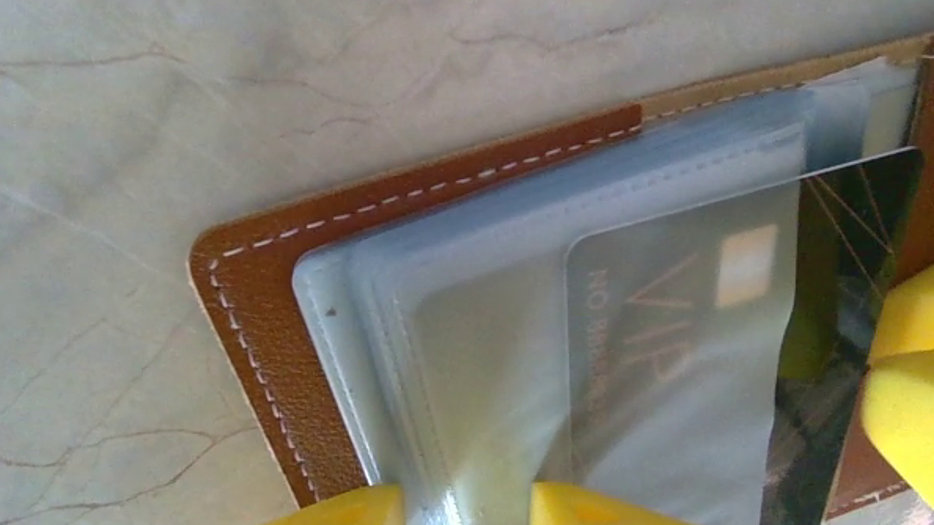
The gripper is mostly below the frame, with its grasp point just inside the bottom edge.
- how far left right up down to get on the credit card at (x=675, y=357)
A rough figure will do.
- 1 inch to the right and 1 inch up
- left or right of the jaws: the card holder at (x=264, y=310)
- Left
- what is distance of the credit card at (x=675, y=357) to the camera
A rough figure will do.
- Roughly 3 inches
